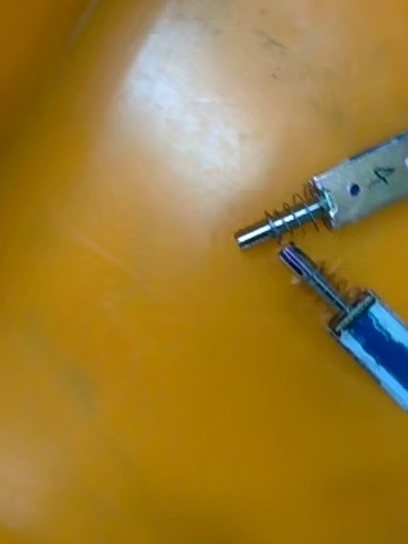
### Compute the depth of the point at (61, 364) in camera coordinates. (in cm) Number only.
17

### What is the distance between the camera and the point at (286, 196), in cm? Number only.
16

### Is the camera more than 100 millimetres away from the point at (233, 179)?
yes

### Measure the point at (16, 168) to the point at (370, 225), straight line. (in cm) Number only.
10

